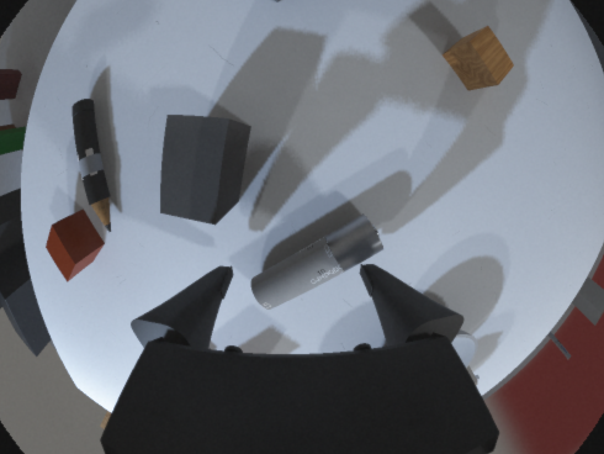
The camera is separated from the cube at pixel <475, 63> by 65 mm.
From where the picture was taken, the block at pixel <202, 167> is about 71 mm away.
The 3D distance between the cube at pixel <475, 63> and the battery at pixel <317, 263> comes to 134 mm.
